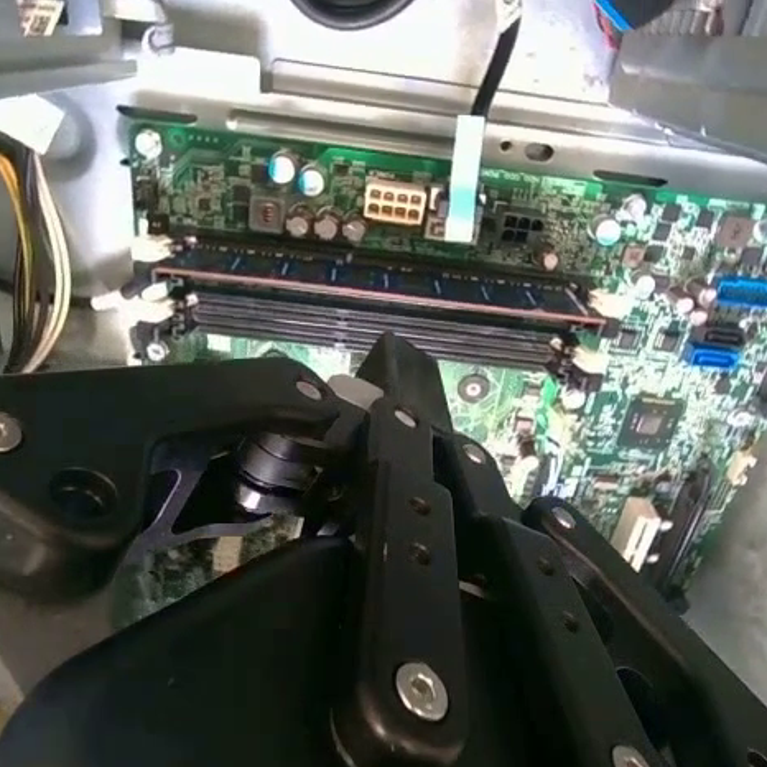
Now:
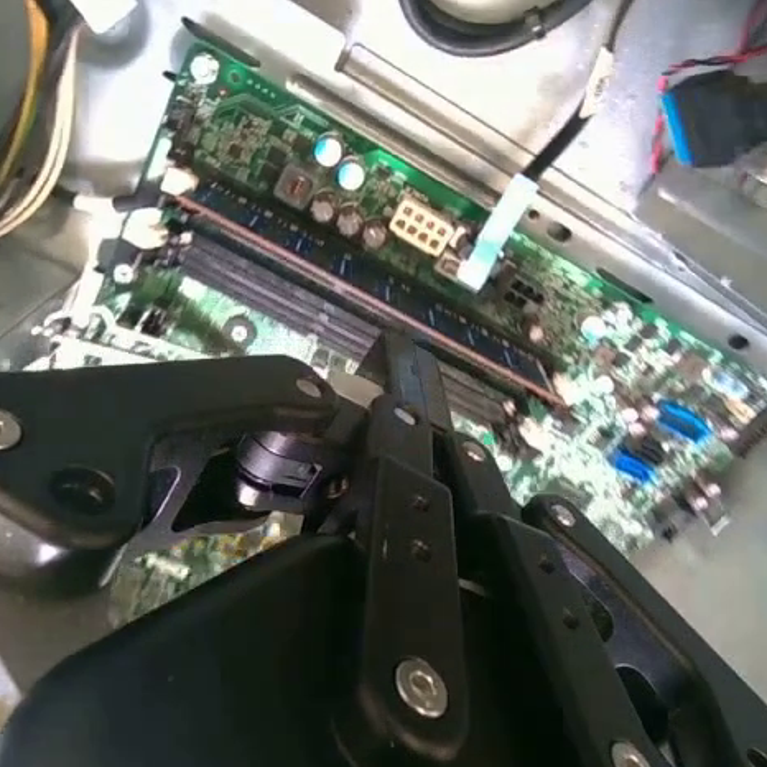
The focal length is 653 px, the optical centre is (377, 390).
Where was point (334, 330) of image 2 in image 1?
[358, 331]
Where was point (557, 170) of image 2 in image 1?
[513, 92]
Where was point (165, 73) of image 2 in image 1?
[121, 162]
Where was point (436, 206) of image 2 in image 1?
[405, 178]
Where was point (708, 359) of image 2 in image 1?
[752, 216]
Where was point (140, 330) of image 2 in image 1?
hidden
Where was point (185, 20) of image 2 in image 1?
[119, 108]
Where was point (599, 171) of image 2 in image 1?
[557, 75]
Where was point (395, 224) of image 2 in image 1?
[369, 211]
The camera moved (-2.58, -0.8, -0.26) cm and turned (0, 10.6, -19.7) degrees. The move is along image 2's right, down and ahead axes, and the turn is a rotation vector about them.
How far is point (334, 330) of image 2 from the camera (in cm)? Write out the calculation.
Match in image 1: (358, 331)
Lens distortion: small
Without the rotation = (358, 331) rotated by (0, -10.6, 19.7) degrees = (259, 306)
Disparity in x = 259 - 334 = -75 px
Pixels from centre = 259 - 377 = -118 px
Depth = (focal length * move right - pixels from centre * move ahead) / disparity = (653 * (-2.58) - (-118) * (-0.26)) / (-75) = (-1684.74 - 30.68) / (-75) = -1715.42 / (-75) = 22.9 cm
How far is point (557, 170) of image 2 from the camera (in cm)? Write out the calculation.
Match in image 1: (513, 92)
Lens distortion: small
Without the rotation = (513, 92) rotated by (0, -10.6, 19.7) degrees = (481, 143)
Disparity in x = 481 - 557 = -76 px
Pixels from centre = 481 - 377 = 104 px
Depth = (focal length * move right - pixels from centre * move ahead) / disparity = (653 * (-2.58) - 104 * (-0.26)) / (-76) = (-1684.74 - (-27.04)) / (-76) = -1657.7 / (-76) = 21.8 cm
